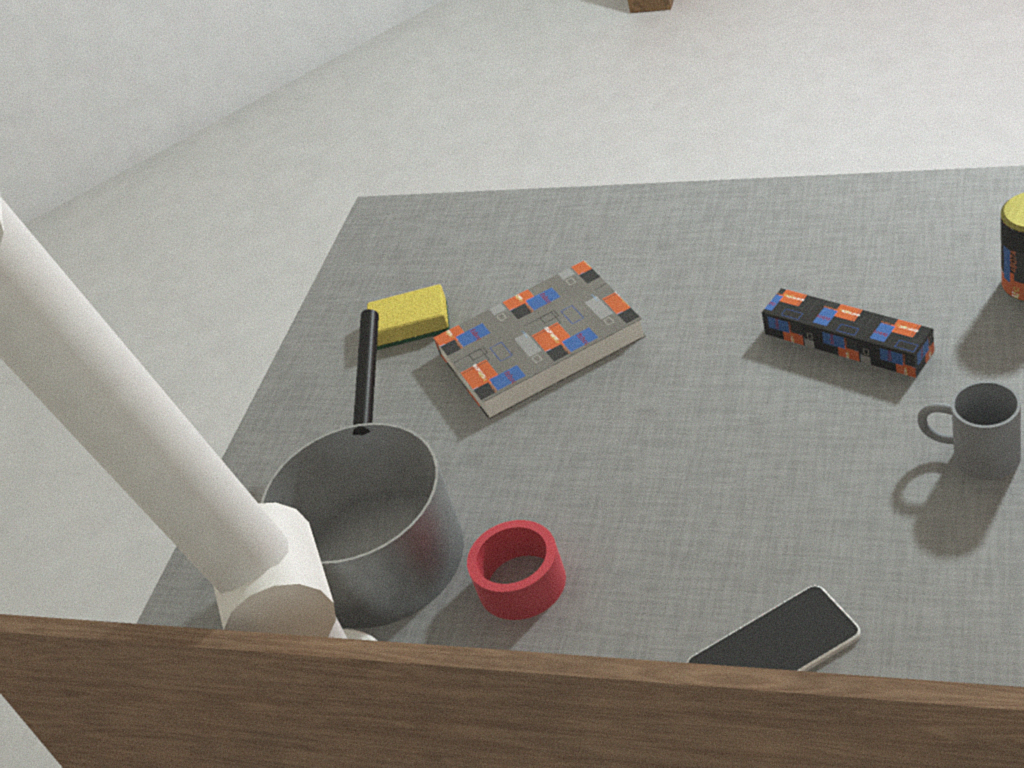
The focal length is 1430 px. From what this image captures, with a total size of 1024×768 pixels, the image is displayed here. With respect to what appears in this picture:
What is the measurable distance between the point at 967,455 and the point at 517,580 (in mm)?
486

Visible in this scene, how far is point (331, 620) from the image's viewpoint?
1321 mm

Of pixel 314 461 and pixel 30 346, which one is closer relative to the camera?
pixel 30 346

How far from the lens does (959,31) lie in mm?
3519

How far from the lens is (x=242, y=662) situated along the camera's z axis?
1259 millimetres

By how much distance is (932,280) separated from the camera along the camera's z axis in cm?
171.2

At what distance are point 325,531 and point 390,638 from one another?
0.187 meters

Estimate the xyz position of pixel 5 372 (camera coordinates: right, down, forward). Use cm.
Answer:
(-122.6, -2.8, 345.9)

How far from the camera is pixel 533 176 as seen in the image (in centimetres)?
351.4

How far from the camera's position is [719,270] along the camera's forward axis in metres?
1.821

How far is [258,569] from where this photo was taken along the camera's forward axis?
1.279 meters

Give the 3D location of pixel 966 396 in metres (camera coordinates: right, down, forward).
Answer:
(0.470, 0.013, 1.477)

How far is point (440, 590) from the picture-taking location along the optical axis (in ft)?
5.063

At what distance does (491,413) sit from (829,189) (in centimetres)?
55.6

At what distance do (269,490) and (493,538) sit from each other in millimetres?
253

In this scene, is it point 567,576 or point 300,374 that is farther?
point 300,374

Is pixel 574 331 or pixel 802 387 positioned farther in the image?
pixel 574 331
